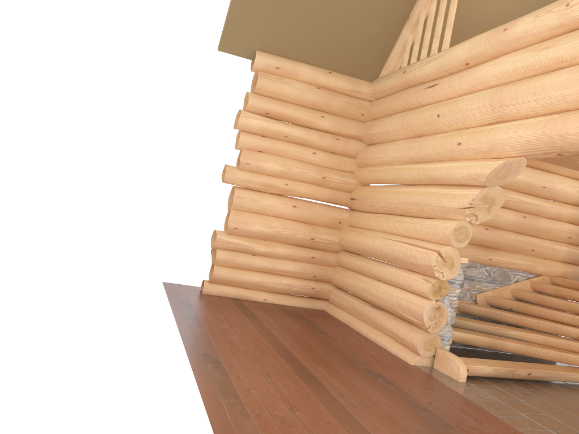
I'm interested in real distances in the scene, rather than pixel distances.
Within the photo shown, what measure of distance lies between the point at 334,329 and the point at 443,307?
6.43ft

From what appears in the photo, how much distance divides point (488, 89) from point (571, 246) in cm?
402

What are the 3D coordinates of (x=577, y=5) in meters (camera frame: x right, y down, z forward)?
(2.93, -2.15, 5.11)

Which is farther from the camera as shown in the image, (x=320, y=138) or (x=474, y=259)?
(x=320, y=138)

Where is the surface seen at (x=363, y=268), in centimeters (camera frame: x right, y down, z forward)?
(124, 86, 837)

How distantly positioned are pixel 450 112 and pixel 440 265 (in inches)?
82.2

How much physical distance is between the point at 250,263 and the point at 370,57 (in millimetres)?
4337

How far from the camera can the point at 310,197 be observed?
30.7 feet

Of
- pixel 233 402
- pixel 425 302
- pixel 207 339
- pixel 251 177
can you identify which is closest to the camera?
pixel 233 402

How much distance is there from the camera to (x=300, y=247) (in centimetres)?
932

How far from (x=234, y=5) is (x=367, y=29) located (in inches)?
92.0

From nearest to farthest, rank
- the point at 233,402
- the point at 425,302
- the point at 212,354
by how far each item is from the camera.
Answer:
the point at 233,402, the point at 212,354, the point at 425,302

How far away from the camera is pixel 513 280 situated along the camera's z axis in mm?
8626

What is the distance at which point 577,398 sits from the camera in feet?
21.3

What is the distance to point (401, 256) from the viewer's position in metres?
7.23

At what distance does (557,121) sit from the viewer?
16.5 feet

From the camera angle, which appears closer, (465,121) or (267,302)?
(465,121)

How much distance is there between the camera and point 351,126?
933 cm

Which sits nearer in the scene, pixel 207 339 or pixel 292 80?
pixel 207 339

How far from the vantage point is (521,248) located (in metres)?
8.43

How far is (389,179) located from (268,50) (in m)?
3.14

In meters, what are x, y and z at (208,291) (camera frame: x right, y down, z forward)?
(-1.43, 1.31, 8.81)

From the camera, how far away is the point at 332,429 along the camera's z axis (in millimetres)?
4027
